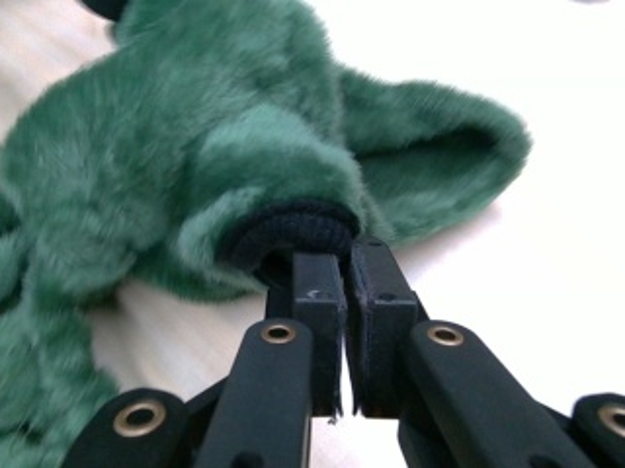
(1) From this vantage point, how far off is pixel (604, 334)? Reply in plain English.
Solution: Pixel (604, 334) is at a depth of 17.6 cm.
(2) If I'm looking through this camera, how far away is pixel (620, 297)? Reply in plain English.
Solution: Judging by eye, pixel (620, 297) is 18.4 cm from the camera.
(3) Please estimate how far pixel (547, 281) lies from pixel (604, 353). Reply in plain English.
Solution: Between pixel (547, 281) and pixel (604, 353), the distance is 3.4 cm.
